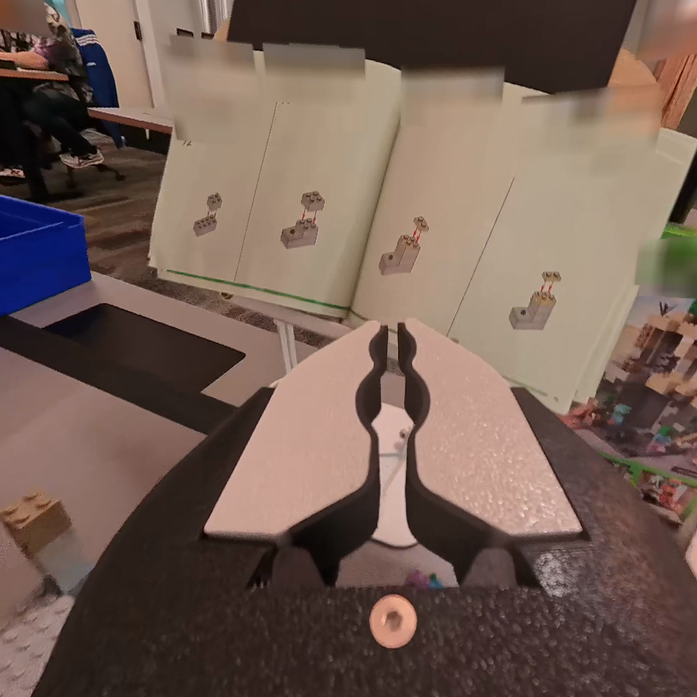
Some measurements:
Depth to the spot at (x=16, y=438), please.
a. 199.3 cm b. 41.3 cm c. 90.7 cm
b

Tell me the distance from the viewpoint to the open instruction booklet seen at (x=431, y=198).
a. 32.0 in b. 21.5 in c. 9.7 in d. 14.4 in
c

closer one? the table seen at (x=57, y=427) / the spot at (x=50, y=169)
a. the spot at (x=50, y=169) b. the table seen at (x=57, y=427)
b

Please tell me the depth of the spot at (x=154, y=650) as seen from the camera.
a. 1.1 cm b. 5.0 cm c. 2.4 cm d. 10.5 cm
b

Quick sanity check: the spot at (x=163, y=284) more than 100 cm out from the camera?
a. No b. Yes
b

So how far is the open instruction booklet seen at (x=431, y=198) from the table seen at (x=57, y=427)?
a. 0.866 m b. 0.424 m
b

